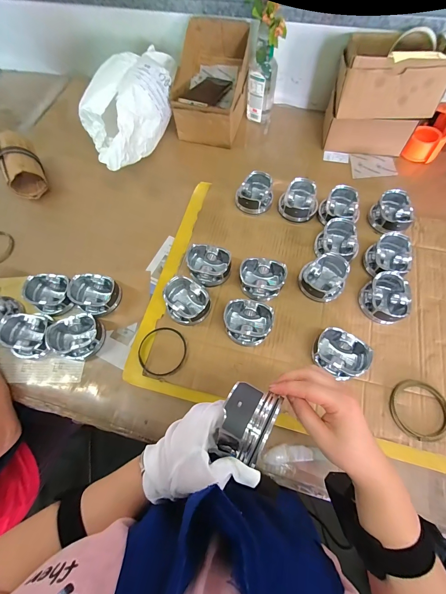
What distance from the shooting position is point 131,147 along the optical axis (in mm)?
589

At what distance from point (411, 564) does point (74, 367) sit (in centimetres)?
52.1

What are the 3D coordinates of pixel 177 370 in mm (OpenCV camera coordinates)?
(-82, 131, 482)

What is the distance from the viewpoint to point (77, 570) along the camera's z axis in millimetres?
174

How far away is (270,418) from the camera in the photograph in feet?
0.831

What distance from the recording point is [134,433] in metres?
0.454

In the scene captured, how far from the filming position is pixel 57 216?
2.161 ft

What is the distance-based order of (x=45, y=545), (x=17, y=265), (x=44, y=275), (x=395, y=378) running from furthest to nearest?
(x=17, y=265)
(x=44, y=275)
(x=395, y=378)
(x=45, y=545)

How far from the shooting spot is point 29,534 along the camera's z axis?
24.6 cm

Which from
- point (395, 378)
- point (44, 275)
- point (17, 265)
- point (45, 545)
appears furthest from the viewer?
point (17, 265)

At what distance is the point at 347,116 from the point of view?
1.969ft

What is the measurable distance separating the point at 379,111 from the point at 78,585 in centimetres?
82.8

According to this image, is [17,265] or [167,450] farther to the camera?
[17,265]

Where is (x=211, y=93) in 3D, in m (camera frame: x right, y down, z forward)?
(-0.031, -0.540, 0.716)

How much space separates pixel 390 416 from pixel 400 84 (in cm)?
62.5

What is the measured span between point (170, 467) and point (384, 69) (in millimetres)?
747

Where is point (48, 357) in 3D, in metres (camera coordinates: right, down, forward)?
(-0.326, 0.114, 0.505)

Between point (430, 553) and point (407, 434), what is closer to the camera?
point (430, 553)

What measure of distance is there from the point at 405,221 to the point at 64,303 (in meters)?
0.694

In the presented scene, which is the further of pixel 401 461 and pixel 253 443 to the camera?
pixel 401 461

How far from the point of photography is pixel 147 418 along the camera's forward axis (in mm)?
460

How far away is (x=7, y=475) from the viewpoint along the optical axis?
0.570 meters

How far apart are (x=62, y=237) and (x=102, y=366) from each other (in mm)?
343
